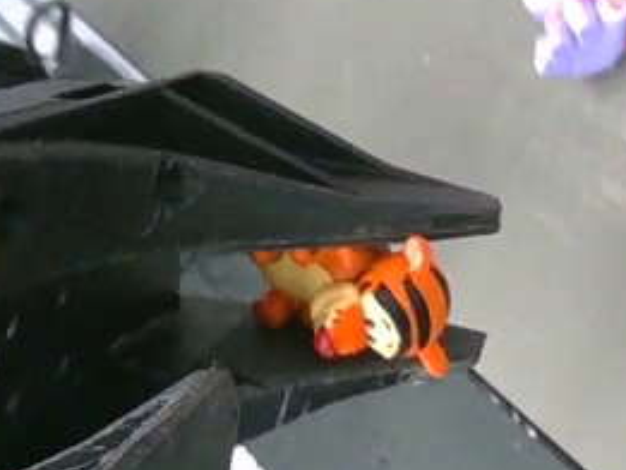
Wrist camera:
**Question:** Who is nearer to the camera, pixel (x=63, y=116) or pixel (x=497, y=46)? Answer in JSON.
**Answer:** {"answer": "pixel (x=63, y=116)"}

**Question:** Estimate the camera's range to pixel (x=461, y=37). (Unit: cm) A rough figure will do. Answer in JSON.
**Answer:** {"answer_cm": 42}

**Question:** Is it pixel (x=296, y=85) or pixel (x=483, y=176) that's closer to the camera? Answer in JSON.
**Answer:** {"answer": "pixel (x=483, y=176)"}

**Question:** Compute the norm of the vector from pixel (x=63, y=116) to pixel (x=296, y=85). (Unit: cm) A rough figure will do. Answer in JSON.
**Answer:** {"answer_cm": 33}

